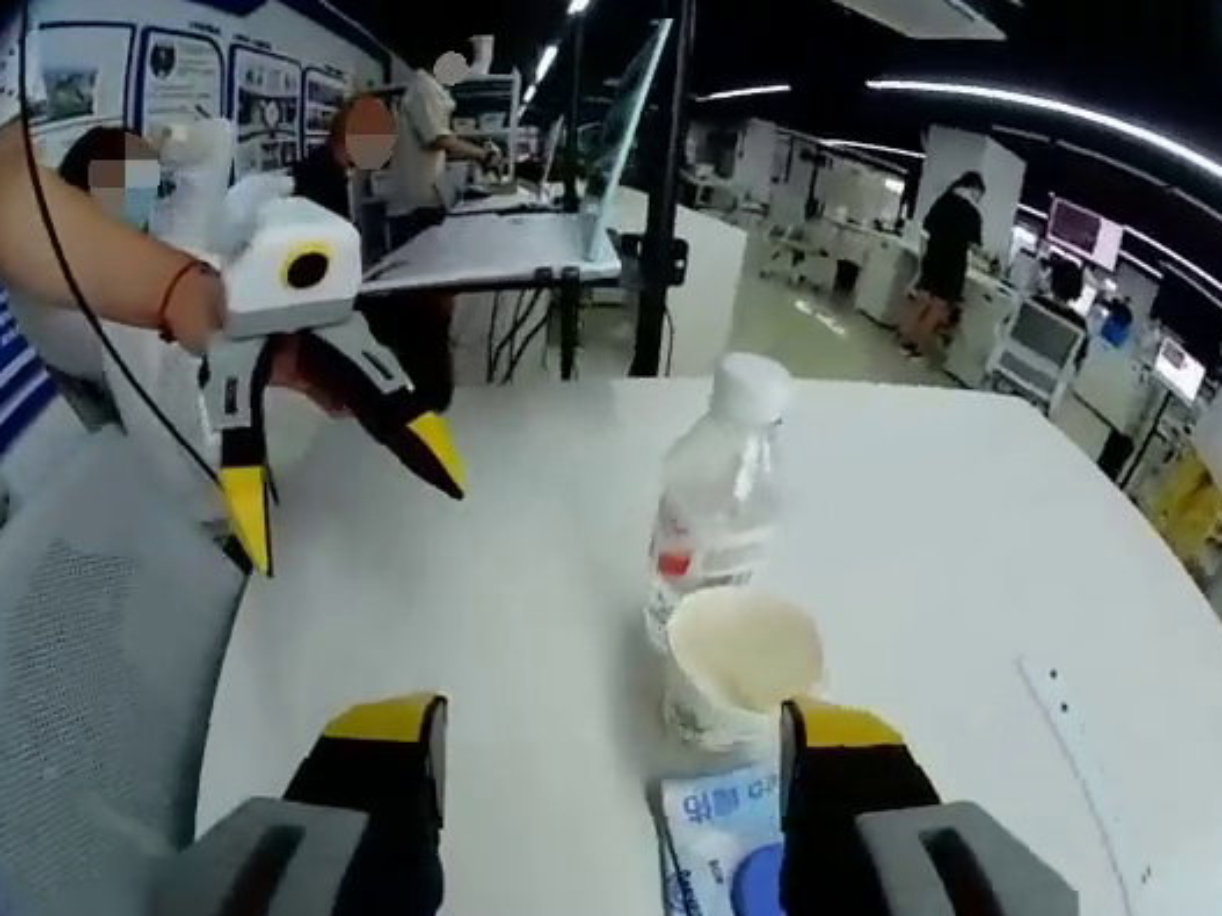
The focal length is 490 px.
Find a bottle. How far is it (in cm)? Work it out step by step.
Pixel: (719, 488)
Edges: (664, 494), (779, 515)
Apparent span = √((779 - 664)² + (515 - 494)²) = 117 px
Physical span ≈ 5.3 cm
Distance = focal length × physical span / apparent span = 490 × 5.3 / 117 = 22.2 cm
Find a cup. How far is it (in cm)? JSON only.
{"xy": [740, 645], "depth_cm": 20.2}
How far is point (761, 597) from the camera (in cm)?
22.3
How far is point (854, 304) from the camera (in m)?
3.740
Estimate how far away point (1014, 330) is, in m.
1.851
